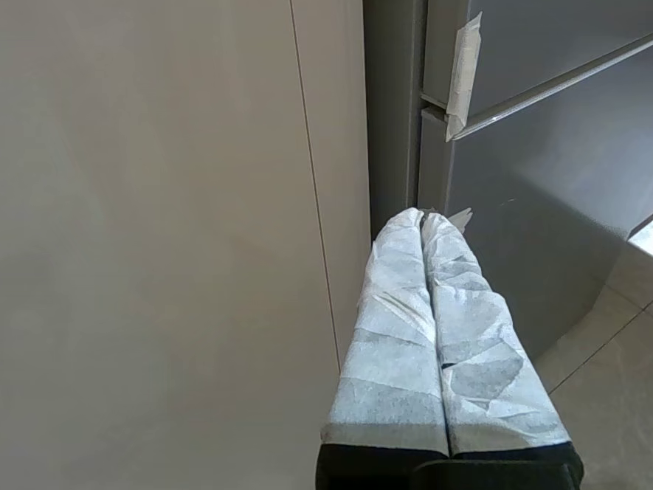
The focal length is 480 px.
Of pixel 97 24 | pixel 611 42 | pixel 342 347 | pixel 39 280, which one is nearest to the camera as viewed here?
pixel 97 24

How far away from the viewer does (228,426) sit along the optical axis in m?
0.676

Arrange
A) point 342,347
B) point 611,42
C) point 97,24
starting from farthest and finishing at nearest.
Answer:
point 342,347, point 611,42, point 97,24

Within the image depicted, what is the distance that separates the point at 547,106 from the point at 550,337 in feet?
2.528

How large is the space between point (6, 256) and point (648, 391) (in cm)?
125.5

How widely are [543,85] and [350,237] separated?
0.269 meters

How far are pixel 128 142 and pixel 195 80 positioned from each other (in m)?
0.066

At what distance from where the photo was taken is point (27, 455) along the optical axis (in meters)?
0.504

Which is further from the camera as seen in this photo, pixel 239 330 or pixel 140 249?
pixel 239 330

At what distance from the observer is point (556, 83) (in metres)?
0.488

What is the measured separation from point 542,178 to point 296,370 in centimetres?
41.8

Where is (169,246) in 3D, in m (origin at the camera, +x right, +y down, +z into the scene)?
(-0.136, 0.001, 0.444)

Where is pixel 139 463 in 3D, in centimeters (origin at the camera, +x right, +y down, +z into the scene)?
(-22.6, 26.6, 61.4)

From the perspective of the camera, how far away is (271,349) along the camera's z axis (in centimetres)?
62.4

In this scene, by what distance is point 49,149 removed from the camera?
0.343 meters

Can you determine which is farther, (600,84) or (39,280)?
(600,84)

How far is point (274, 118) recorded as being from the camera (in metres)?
0.424

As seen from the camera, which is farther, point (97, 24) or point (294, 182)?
point (294, 182)

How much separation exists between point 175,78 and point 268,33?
3.01 inches

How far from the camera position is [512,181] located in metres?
0.546

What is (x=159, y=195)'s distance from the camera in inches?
16.08

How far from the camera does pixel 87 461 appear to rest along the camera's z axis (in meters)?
0.559

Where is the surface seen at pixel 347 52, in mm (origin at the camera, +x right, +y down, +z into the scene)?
(19, -165, 419)
